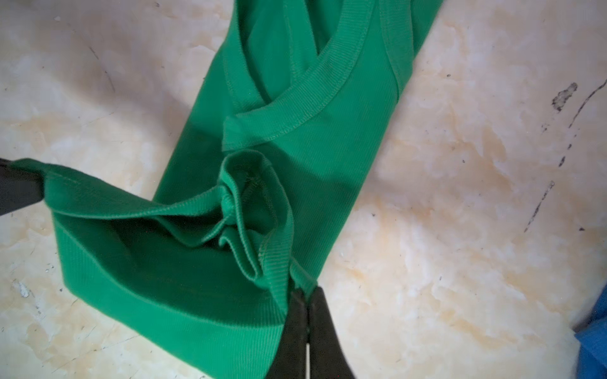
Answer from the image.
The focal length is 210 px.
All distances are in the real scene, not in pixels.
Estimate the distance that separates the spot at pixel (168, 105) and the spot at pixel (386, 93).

around 7.4in

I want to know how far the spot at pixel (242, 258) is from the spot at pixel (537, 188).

around 8.8in

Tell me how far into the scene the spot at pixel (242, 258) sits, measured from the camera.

around 4.2in

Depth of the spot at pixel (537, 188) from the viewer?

around 6.5in

